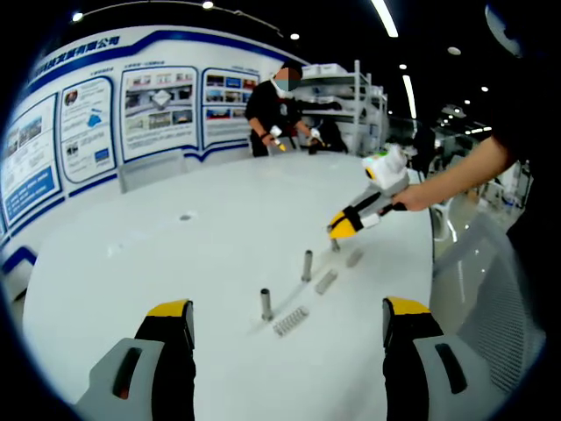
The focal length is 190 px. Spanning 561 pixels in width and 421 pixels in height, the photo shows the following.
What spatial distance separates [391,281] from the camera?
27.8 centimetres

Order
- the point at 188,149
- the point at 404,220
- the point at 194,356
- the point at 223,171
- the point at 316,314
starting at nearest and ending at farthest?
the point at 194,356
the point at 316,314
the point at 404,220
the point at 223,171
the point at 188,149

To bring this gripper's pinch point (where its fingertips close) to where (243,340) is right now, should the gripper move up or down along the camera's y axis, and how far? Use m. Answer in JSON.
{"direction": "down", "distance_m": 0.101}

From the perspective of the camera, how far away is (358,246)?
0.376 m

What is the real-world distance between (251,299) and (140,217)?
1.585ft

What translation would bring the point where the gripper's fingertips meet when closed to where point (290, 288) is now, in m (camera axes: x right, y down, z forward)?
(0.006, 0.058, 0.164)

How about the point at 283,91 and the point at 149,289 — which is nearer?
the point at 149,289

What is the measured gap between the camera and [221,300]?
249 mm

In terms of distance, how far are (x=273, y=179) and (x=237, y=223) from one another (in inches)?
16.05

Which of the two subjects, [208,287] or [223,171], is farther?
[223,171]

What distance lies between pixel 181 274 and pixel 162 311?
248 millimetres

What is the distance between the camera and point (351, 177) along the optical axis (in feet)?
2.928

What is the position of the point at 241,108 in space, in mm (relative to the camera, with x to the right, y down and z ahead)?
(-606, -1489, 2245)

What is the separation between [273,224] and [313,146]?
127.4cm

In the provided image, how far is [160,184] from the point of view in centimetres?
79.6

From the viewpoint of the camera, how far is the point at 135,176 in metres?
0.743

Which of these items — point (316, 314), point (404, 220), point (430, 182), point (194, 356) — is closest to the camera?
point (194, 356)

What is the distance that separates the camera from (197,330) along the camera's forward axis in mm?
196

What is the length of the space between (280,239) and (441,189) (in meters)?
0.346

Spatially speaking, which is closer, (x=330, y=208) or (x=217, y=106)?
(x=330, y=208)

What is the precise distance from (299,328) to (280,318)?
0.029 metres

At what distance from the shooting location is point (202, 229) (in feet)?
1.407

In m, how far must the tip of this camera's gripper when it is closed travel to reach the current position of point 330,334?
0.143

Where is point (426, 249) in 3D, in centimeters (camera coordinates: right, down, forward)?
(34.6, 8.5, 35.3)

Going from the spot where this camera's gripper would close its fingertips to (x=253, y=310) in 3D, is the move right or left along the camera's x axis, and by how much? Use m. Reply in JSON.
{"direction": "left", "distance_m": 0.048}

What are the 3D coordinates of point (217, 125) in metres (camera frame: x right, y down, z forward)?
(-0.861, -1.143, 2.084)

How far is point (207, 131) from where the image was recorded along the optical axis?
6.564 feet
